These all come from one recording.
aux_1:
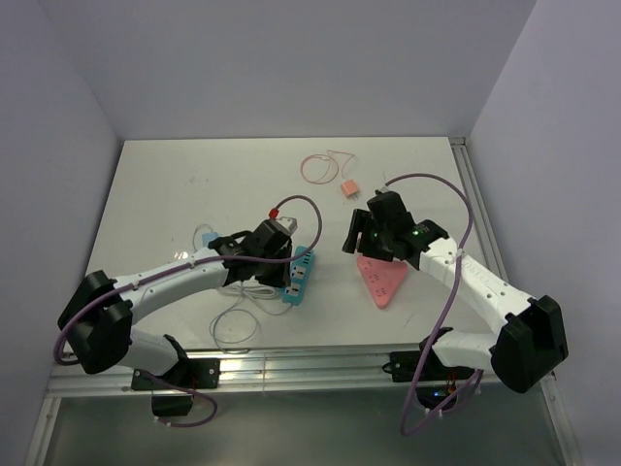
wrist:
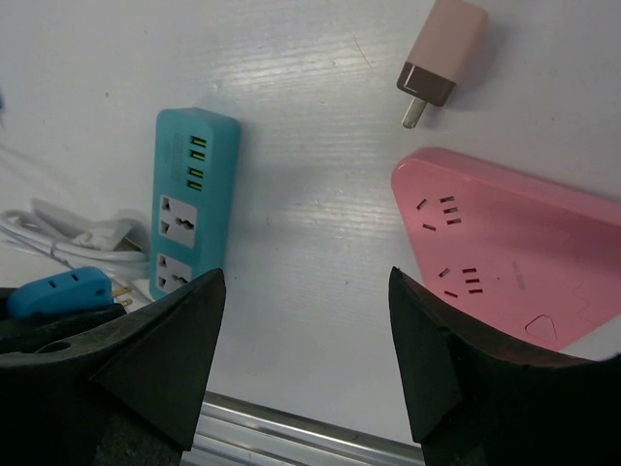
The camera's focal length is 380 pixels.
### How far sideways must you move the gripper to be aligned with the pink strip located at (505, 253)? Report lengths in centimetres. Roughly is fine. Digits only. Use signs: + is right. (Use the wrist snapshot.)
10

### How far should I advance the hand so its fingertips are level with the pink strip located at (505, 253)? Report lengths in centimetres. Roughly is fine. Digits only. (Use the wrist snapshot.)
4

